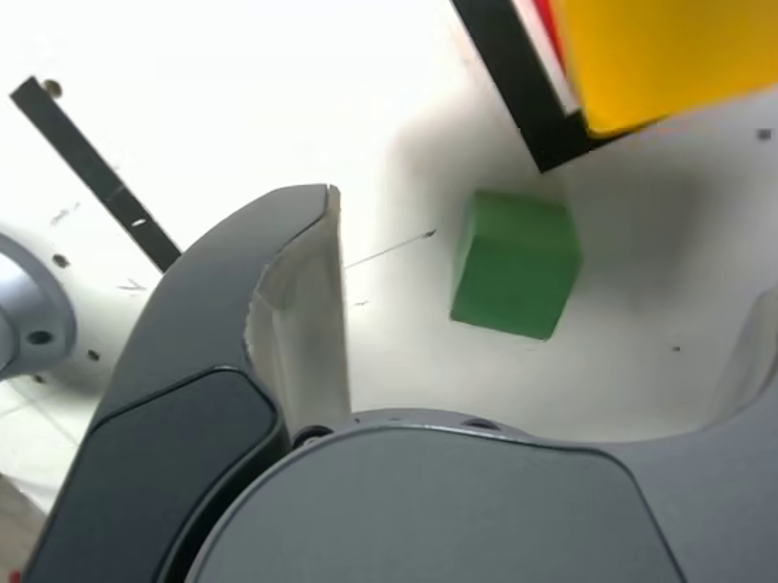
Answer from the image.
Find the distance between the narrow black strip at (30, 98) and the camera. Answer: As far as I can tell, the narrow black strip at (30, 98) is 25.6 cm from the camera.
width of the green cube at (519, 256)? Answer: To grasp the green cube at (519, 256), the gripper must open about 4.1 cm.
